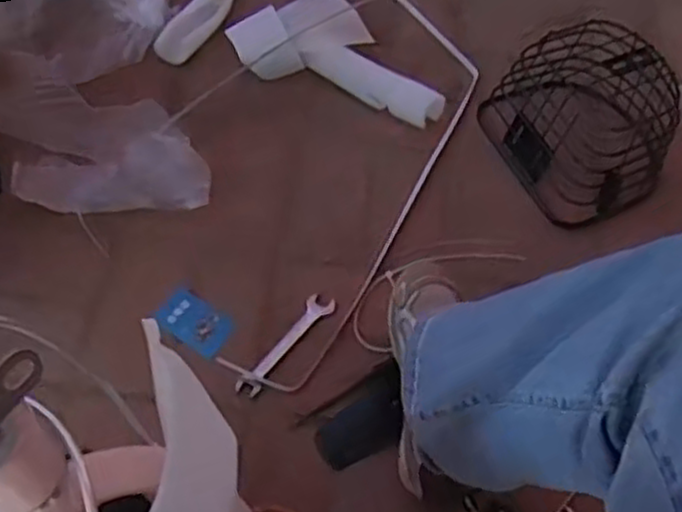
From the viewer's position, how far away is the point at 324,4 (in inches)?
43.83

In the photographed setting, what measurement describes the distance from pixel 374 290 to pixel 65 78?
50.1 cm

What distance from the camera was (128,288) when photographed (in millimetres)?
892

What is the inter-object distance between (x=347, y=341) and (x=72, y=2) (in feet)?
2.09

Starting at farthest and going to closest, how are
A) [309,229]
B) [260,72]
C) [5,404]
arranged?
1. [260,72]
2. [309,229]
3. [5,404]

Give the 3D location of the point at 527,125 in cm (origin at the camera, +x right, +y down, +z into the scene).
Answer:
(24.5, -17.1, 99.5)

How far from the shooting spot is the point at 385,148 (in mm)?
1017

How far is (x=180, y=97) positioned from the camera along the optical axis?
1.02m

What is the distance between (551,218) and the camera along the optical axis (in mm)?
999

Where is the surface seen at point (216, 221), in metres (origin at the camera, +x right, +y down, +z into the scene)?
(-0.155, -0.043, 0.949)

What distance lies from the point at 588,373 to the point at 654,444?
0.06m

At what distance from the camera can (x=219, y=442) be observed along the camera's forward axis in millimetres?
458

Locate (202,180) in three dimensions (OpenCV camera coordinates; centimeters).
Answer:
(-16.9, -9.2, 92.9)

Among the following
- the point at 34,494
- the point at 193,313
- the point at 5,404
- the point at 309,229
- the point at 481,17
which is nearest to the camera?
the point at 5,404

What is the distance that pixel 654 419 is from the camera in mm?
390

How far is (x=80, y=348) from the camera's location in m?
0.85

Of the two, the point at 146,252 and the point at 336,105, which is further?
the point at 336,105

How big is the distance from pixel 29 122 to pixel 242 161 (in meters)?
0.28

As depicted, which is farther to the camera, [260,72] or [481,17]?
[481,17]

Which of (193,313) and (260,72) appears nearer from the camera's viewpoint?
(193,313)

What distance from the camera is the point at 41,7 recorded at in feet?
3.47

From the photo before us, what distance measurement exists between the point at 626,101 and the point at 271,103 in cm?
47.6

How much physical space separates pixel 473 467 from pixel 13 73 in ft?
2.58
